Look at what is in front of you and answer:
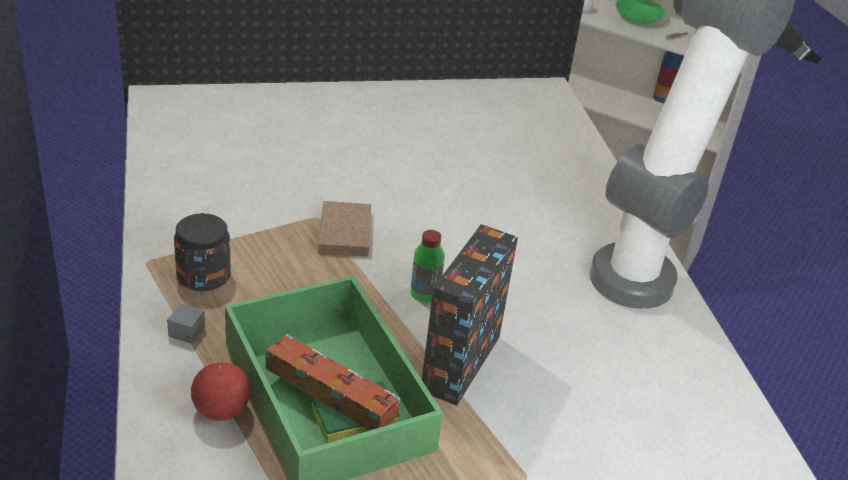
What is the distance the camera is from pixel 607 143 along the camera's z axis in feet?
10.039

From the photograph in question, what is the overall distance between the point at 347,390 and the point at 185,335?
285 millimetres

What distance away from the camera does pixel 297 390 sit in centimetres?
146.1

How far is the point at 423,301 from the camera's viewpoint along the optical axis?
164.1 centimetres

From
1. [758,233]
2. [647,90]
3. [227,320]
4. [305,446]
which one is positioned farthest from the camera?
[758,233]

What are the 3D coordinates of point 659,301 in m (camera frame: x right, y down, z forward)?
(0.382, 0.100, 1.676)

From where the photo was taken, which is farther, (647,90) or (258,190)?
(647,90)

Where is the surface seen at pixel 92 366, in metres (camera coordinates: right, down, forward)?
(-0.798, 0.304, 2.489)

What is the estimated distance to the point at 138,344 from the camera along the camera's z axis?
150.9 centimetres

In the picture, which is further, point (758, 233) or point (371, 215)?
point (758, 233)

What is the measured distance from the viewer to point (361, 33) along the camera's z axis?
2124 mm

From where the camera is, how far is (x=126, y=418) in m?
1.396

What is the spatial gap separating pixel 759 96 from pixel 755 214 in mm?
818

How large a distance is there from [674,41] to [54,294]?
1.611 m

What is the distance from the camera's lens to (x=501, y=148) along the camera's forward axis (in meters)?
2.031

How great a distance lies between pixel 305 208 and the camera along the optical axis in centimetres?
181.3

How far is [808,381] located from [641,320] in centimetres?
123.4
